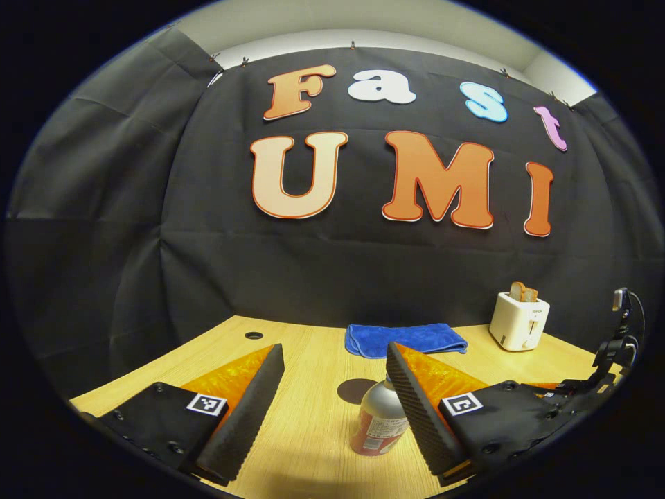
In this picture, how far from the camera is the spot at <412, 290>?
Close to 60.5 cm.
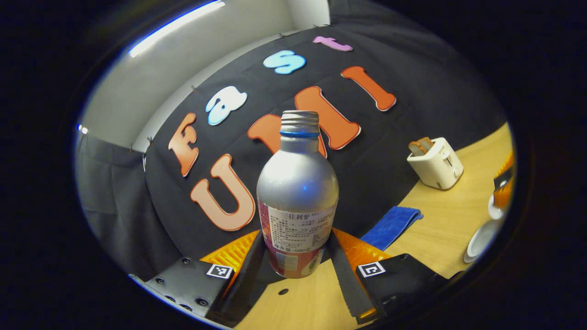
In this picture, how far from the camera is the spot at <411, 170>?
Close to 46.2 cm.
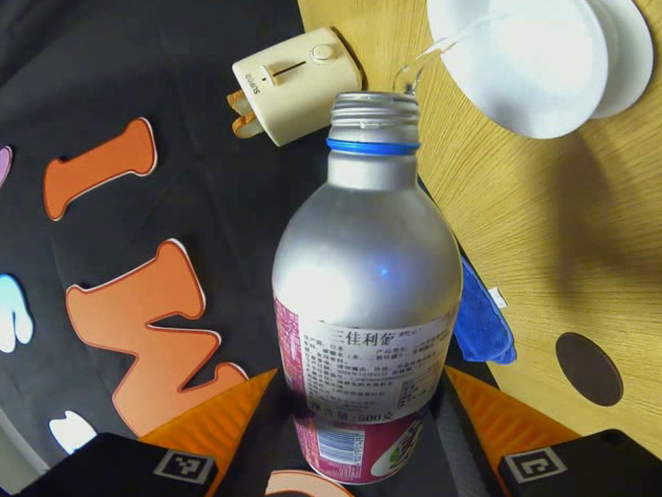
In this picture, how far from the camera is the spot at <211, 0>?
Close to 41.9 cm.
